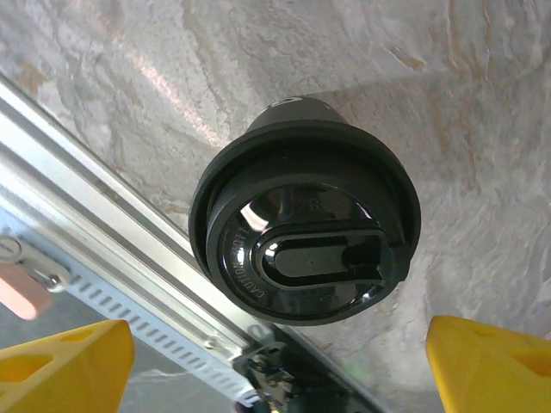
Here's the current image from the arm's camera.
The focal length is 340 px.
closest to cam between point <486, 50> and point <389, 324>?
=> point <486, 50>
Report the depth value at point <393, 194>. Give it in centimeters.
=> 11.6 cm
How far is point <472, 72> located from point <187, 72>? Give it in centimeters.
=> 17.2 cm
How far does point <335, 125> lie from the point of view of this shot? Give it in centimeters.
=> 10.9 cm
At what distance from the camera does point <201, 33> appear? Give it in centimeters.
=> 19.4 cm
